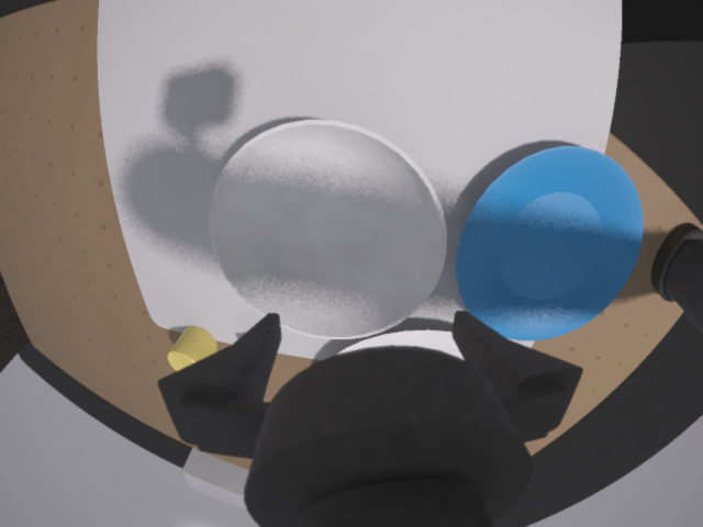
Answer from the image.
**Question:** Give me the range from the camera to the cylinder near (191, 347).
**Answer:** 31.5 centimeters

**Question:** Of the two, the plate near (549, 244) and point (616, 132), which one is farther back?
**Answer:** Point (616, 132)

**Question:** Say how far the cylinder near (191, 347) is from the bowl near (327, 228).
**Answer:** 21.2 centimeters

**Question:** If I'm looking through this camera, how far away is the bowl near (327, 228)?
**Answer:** 25.1 centimeters

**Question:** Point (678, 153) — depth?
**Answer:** 73.7 centimeters

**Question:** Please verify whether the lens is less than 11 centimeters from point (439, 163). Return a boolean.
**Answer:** False

